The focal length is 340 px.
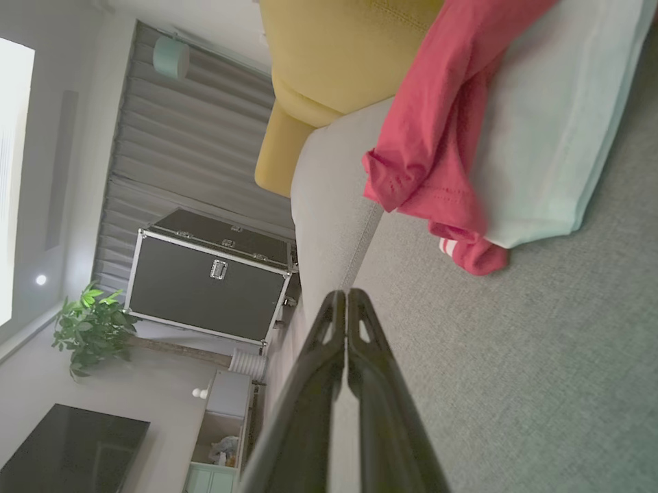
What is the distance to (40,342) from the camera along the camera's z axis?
3.103 m

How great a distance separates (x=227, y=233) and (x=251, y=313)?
829 millimetres

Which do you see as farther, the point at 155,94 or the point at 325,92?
the point at 155,94

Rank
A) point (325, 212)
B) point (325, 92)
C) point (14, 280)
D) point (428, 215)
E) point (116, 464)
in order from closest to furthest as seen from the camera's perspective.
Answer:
point (428, 215)
point (325, 212)
point (325, 92)
point (116, 464)
point (14, 280)

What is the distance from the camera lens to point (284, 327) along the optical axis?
3.090 meters

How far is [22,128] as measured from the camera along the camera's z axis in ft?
8.198

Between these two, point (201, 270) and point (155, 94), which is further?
point (155, 94)

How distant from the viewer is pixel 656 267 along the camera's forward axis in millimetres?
113

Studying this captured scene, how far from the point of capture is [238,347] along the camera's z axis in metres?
3.673

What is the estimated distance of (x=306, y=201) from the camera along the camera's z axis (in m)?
1.359

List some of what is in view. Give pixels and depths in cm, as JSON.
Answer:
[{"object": "garment", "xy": [493, 130], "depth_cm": 17.4}, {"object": "dark screen", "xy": [68, 444], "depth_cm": 224.2}, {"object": "plant", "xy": [90, 329], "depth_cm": 293.4}, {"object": "dark metal-edged case", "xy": [205, 281], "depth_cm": 271.6}]

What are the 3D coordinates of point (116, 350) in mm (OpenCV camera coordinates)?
(-1946, 953, 3074)

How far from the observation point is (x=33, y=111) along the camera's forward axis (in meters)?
2.621

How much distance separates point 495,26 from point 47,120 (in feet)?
11.899

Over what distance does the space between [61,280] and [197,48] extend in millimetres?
2736

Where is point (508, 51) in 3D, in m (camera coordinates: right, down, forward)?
(0.089, -0.098, 0.170)

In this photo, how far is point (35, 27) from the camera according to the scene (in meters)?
2.407

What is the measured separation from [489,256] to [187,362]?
12.749 feet
